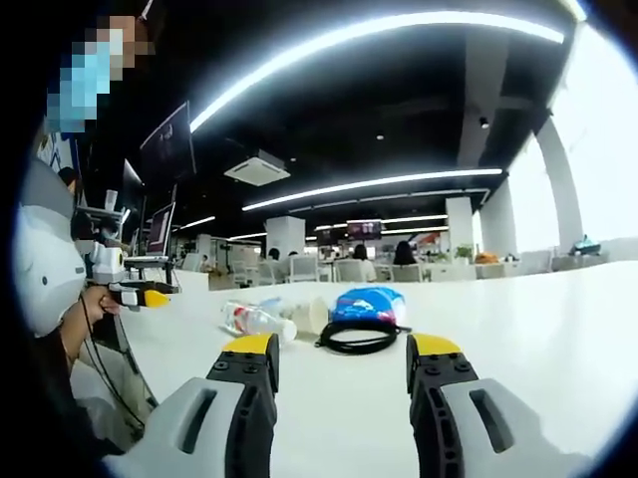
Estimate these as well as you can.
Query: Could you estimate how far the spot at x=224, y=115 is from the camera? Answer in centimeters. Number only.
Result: 225.5
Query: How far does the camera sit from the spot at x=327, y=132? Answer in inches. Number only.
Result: 118.9
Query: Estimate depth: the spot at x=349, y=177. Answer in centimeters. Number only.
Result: 450.3
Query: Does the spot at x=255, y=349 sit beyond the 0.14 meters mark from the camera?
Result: no
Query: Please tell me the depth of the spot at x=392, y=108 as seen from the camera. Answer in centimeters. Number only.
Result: 248.5
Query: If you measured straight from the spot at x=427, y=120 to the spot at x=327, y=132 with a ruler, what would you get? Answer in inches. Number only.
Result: 62.7
